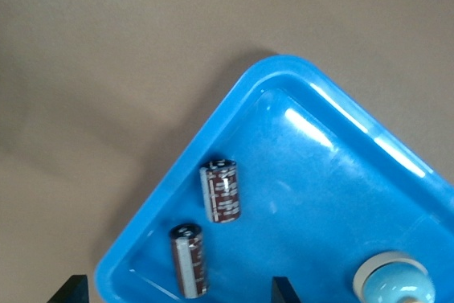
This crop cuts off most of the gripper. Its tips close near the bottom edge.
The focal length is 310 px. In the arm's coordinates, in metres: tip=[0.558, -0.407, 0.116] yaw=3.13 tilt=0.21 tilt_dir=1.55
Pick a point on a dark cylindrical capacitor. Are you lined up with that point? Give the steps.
Dark cylindrical capacitor: pixel (185, 235)
Spot straight below the gripper: (187, 206)
Offset right in the image ~ -0.002 m
Offset up in the image ~ -0.017 m
Image right, in the arm's axes = (cos(yaw), sin(yaw)) = (cos(3.13), sin(3.13)) = (-1.000, 0.012)
Image up, in the arm's axes = (-sin(yaw), cos(yaw)) = (-0.012, -1.000)
Move = offset right * image right + offset up * image up = -0.002 * (-1.000, 0.012) + (-0.017) * (-0.012, -1.000) = (0.002, 0.017) m
Goal = tip + move = (0.558, -0.407) + (0.002, 0.017) = (0.560, -0.390) m
Distance to move = sqrt(0.002**2 + 0.017**2) = 0.017 m
Lined up (within 0.02 m)? 0.017 < 0.02, so yes
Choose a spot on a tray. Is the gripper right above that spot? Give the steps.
Tray: pixel (335, 194)
Spot straight below the gripper: (187, 206)
Offset right in the image ~ 0.129 m
Offset up in the image ~ 0.010 m
Image right, in the arm's axes = (cos(yaw), sin(yaw)) = (cos(3.13), sin(3.13)) = (-1.000, 0.012)
Image up, in the arm's axes = (-sin(yaw), cos(yaw)) = (-0.012, -1.000)
Move = offset right * image right + offset up * image up = 0.129 * (-1.000, 0.012) + 0.010 * (-0.012, -1.000) = (-0.129, -0.008) m
Goal = tip + move = (0.558, -0.407) + (-0.129, -0.008) = (0.429, -0.415) m
Distance to move = sqrt((-0.129)**2 + (-0.008)**2) = 0.129 m
Lined up (within 0.02 m)? 0.129 >= 0.02, so no
